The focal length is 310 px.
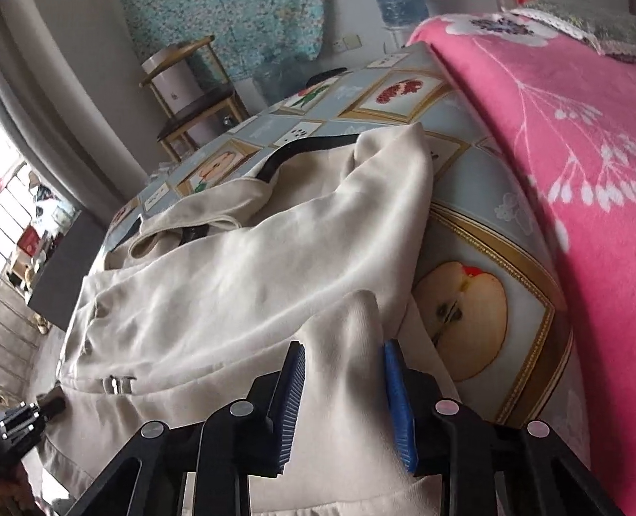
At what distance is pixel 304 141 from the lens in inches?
11.68

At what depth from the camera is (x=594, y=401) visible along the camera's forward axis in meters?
0.097

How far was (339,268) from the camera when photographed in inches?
7.67

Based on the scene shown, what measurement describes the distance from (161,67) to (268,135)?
1357 mm

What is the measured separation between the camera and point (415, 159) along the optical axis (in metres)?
0.209

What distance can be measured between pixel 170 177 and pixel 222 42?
59.06 inches

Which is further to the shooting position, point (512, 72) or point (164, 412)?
point (512, 72)

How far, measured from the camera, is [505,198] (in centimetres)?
17.6

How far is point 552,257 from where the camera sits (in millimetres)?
160

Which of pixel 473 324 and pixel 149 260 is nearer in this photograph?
pixel 473 324

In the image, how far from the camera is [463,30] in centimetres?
41.9

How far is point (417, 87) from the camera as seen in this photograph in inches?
12.94

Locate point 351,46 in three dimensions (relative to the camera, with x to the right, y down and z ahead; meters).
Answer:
(0.168, -1.303, 1.538)

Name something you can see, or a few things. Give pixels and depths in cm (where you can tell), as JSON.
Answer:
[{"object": "coat", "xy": [238, 274], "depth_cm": 24.1}, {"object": "pink flowered blanket", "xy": [610, 172]}]

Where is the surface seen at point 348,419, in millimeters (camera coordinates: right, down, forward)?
(12, 68, 116)

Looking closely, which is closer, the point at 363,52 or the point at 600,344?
the point at 600,344

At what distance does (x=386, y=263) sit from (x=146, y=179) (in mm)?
1789

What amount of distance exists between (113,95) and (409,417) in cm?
193.3
